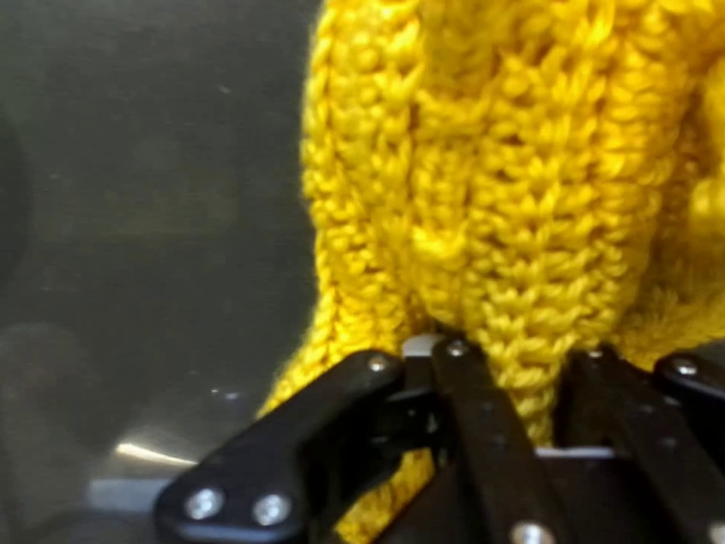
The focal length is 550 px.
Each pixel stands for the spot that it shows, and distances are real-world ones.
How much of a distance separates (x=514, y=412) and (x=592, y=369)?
31mm

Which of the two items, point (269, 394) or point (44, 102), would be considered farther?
point (269, 394)

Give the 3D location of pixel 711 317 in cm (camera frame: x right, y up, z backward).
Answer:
(8.3, -1.1, -12.7)

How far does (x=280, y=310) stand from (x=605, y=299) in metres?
0.103

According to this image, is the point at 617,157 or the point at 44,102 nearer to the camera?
the point at 617,157

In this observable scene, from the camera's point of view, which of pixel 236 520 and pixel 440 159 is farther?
pixel 440 159

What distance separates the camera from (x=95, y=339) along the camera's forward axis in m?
0.189

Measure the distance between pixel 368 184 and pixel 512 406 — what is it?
0.181 ft

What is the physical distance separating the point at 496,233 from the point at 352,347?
4.8cm

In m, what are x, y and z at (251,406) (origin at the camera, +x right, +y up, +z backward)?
(-0.038, -0.047, -0.195)

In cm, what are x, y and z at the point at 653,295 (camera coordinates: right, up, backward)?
(6.9, -0.6, -12.7)

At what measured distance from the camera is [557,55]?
10.0cm

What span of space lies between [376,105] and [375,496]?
9.4 cm

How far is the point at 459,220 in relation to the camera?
11.7 cm

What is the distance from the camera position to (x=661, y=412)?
0.095 meters

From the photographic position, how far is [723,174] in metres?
0.103

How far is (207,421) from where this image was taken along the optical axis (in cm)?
19.8

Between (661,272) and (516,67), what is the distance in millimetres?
59

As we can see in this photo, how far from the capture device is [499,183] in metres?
0.111

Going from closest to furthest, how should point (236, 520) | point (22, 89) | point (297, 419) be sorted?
point (236, 520) < point (297, 419) < point (22, 89)

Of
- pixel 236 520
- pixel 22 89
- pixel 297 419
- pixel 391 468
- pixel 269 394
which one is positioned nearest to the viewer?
pixel 236 520

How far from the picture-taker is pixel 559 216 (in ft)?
0.366

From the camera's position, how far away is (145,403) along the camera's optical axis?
196 mm
